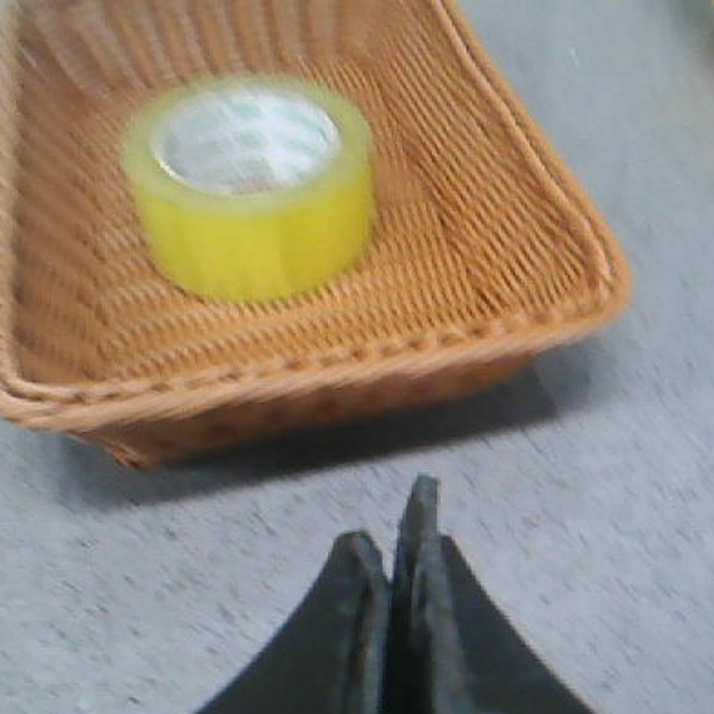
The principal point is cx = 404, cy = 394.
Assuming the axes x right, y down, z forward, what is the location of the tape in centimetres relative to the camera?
(-7.9, -11.3, 45.2)
